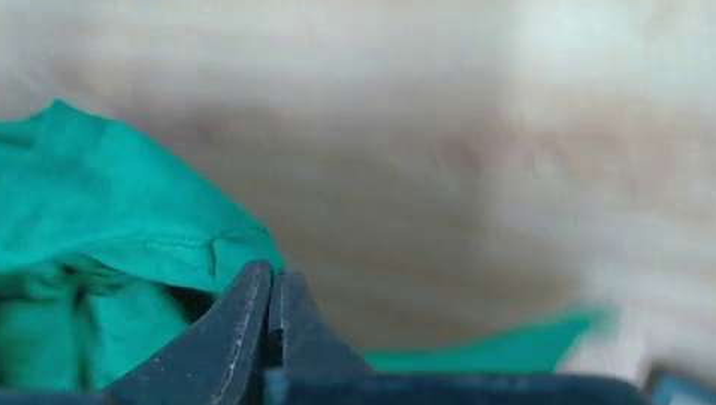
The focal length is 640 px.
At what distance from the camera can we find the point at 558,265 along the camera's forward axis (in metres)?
0.29

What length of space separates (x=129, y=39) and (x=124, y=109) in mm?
41

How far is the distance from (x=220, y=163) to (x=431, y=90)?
117 millimetres

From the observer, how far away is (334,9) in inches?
12.85

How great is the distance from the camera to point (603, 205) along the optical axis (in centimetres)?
29.0

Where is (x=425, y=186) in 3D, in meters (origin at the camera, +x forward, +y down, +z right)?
(0.311, -0.008, 0.031)

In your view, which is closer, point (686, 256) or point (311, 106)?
point (686, 256)

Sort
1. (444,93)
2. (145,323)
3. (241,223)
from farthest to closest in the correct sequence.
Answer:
(444,93) > (145,323) > (241,223)

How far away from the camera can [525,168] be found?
299 mm

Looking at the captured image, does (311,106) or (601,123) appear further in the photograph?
(311,106)

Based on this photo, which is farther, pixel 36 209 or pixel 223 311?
pixel 36 209

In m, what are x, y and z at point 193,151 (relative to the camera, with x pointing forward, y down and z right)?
(0.344, -0.028, -0.090)

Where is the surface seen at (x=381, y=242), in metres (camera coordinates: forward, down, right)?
(0.315, 0.020, 0.011)

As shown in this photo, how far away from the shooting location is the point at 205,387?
77mm

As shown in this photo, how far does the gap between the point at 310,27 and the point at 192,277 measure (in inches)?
6.69

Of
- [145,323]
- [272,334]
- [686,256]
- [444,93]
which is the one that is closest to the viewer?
[272,334]

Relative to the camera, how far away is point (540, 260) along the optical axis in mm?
296

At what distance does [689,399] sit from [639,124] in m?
0.11

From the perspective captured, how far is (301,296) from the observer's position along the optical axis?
117mm

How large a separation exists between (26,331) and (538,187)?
242 mm

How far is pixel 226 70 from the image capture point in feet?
1.12

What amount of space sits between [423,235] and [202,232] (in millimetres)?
134

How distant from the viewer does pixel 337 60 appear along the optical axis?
325 millimetres
